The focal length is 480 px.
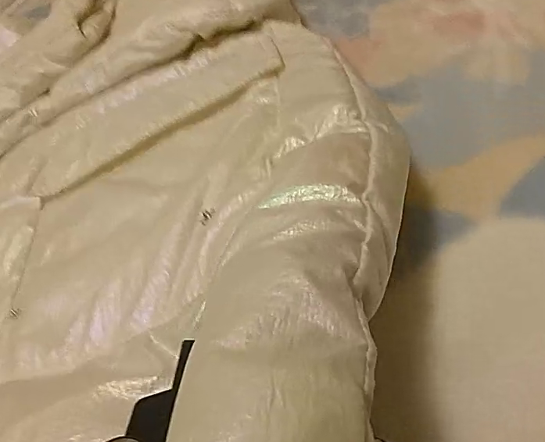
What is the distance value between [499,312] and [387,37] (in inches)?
9.01

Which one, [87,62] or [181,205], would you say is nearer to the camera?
[181,205]

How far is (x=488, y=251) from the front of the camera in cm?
20.8

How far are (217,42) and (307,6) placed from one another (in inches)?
3.86

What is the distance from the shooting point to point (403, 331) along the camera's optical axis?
199 mm

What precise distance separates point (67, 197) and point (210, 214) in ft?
0.414

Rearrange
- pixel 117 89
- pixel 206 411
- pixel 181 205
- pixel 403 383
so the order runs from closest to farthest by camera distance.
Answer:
pixel 206 411, pixel 403 383, pixel 181 205, pixel 117 89

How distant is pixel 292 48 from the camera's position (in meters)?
0.310

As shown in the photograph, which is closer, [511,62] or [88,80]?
[511,62]

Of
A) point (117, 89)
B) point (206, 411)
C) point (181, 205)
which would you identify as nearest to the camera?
point (206, 411)

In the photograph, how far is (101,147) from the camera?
0.332 meters

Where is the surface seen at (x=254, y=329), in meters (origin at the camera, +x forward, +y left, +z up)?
(0.093, 0.003, -0.021)

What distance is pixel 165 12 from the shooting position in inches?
15.08

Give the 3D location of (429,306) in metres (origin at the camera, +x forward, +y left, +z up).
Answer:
(0.202, -0.070, -0.037)

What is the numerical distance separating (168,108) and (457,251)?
21.9 cm

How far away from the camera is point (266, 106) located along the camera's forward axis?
28.8 cm

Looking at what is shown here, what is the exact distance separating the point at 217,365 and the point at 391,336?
5.18 inches

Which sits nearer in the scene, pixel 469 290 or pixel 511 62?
pixel 469 290

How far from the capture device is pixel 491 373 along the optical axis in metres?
0.175

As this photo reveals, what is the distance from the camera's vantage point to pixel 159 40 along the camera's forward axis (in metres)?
0.374

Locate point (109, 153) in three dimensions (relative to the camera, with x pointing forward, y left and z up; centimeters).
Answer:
(32.3, 11.5, 4.8)

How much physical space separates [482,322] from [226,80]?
22.8 centimetres

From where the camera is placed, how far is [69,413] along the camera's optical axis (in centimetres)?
20.2
